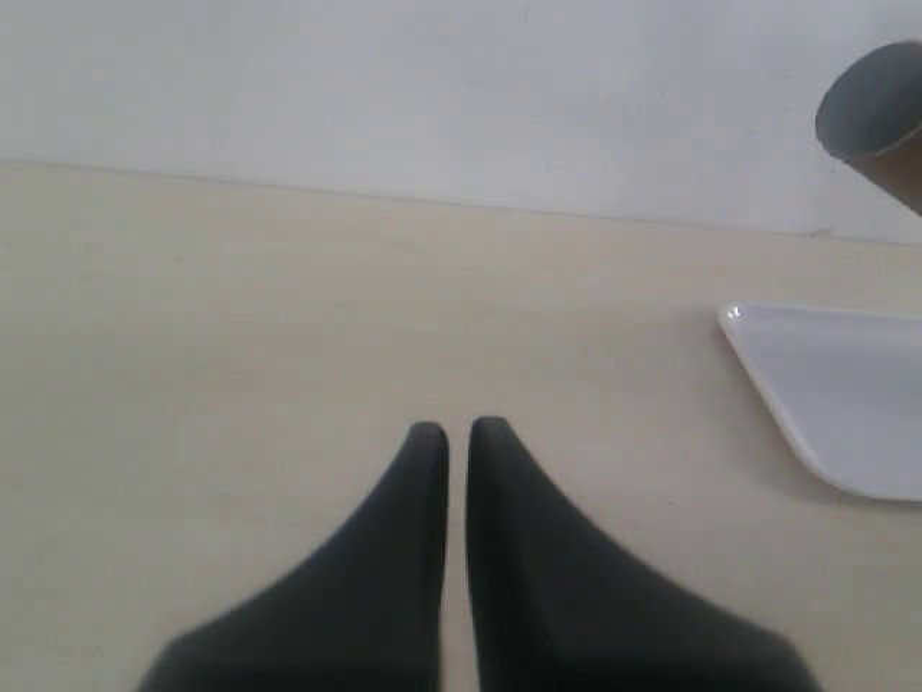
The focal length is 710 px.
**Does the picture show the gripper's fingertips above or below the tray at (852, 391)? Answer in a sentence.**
In the picture, the gripper's fingertips are below the tray at (852, 391).

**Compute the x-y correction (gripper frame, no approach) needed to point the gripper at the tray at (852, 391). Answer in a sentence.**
The sideways and vertical offset from the gripper's axis to the tray at (852, 391) is 25.7 cm right and 14.1 cm down.

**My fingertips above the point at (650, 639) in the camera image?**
Yes.

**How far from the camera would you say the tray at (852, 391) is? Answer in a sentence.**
Seen from the camera, the tray at (852, 391) lies at a depth of 47.0 cm.

